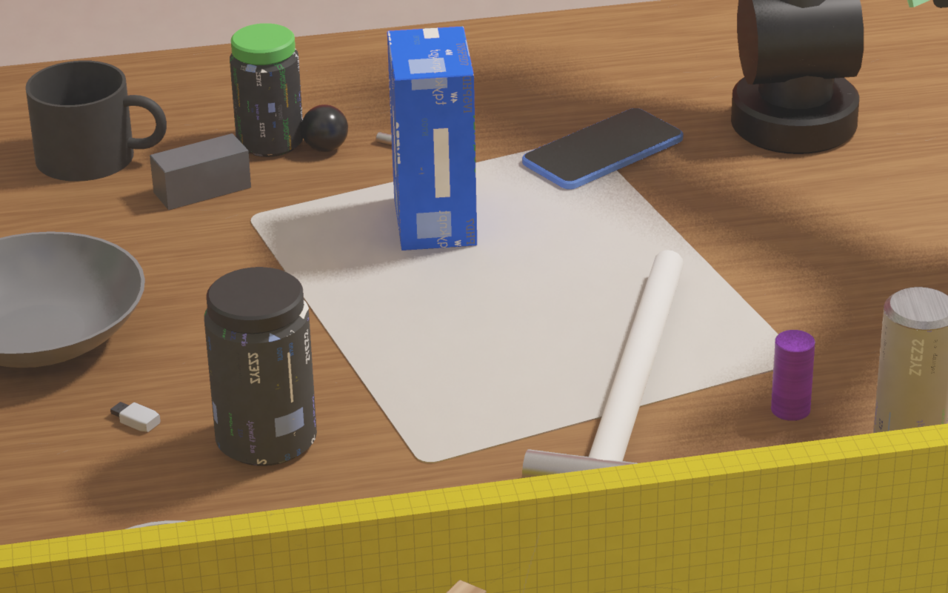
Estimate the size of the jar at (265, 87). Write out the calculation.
Real size ≈ 11.9 cm
Edges: (261, 24), (270, 156)
Size in the image = √((270 - 261)² + (156 - 24)²) = 132 px
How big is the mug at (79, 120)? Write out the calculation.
Real size ≈ 11.8 cm
Edges: (30, 127), (162, 109)
Size in the image = √((162 - 30)² + (127 - 109)²) = 133 px
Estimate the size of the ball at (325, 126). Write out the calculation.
Real size ≈ 4.2 cm
Edges: (308, 144), (341, 111)
Size in the image = √((341 - 308)² + (144 - 111)²) = 47 px
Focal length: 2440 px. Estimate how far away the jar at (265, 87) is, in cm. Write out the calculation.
Depth = focal length · real size / size in the image = 2440 · 11.9 / 132 = 220.0 cm
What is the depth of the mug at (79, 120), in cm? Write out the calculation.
Depth = focal length · real size / size in the image = 2440 · 11.8 / 133 = 216.5 cm
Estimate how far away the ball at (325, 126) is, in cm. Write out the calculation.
Depth = focal length · real size / size in the image = 2440 · 4.2 / 47 = 218.0 cm
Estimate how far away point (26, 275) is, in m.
2.012
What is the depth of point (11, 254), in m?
2.012
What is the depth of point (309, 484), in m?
1.791
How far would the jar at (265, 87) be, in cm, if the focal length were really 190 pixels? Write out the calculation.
Depth = focal length · real size / size in the image = 190 · 11.9 / 132 = 17.1 cm
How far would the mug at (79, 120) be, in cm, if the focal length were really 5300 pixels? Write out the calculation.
Depth = focal length · real size / size in the image = 5300 · 11.8 / 133 = 470.2 cm
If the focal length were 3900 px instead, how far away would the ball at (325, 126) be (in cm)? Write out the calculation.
Depth = focal length · real size / size in the image = 3900 · 4.2 / 47 = 348.5 cm
